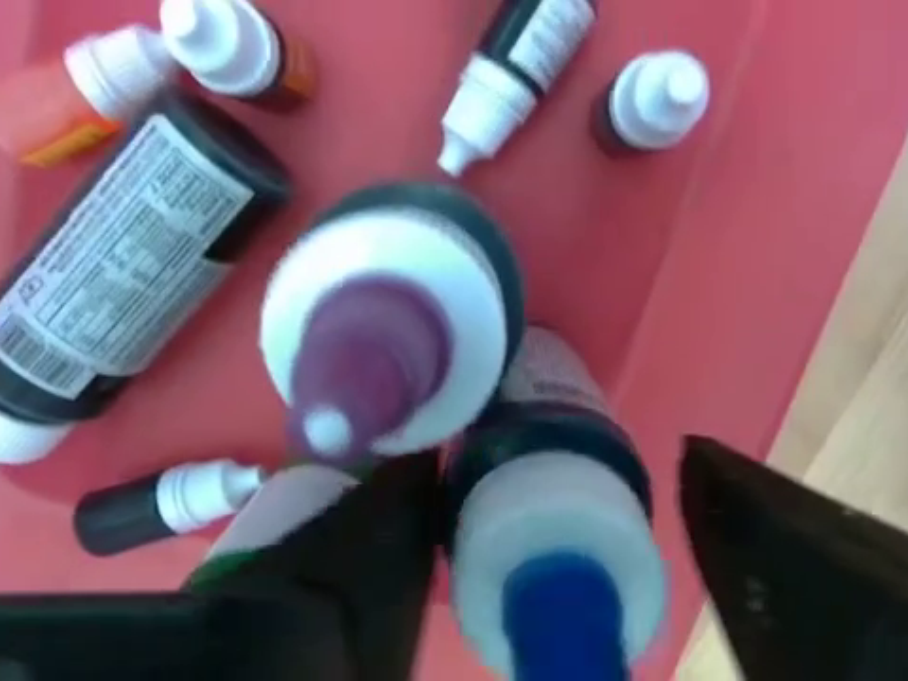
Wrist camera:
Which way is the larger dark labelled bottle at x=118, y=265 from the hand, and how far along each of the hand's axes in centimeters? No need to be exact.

9cm to the left, 3cm up, 4cm forward

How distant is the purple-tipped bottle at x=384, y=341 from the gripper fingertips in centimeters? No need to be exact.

5cm

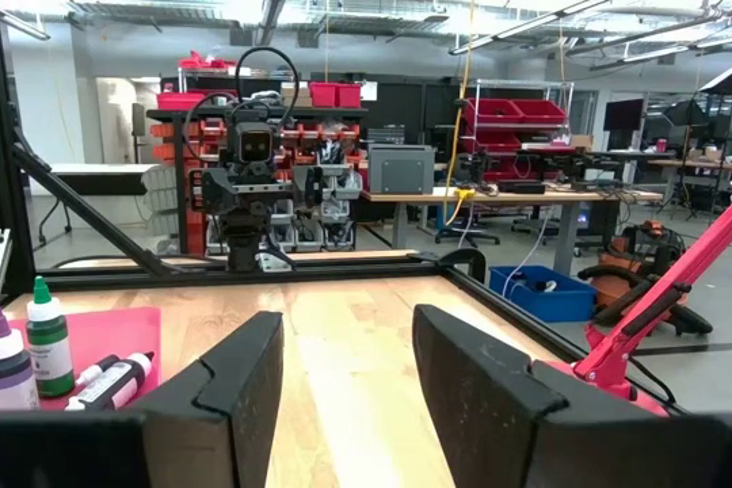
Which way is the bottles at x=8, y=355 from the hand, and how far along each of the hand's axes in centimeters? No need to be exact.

25cm to the left, 15cm down, 20cm forward

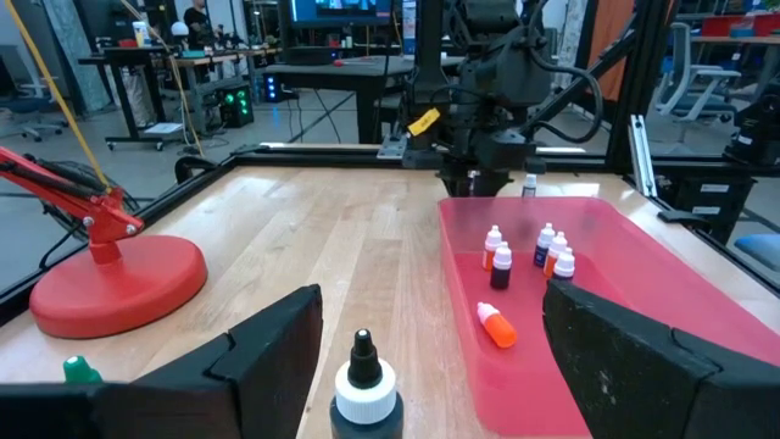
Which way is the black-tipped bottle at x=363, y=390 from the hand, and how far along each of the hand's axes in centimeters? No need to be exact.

2cm to the left, 7cm down, 4cm forward

